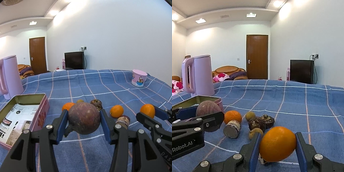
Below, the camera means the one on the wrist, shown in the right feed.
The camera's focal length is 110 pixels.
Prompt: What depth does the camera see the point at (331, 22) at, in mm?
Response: 1130 mm

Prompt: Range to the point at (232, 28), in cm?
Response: 410.2 cm

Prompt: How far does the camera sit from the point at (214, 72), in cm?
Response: 381.1 cm

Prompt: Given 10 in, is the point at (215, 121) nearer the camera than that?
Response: yes

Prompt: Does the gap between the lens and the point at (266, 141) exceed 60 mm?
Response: yes

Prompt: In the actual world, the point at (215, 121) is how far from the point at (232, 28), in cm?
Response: 475.5 cm

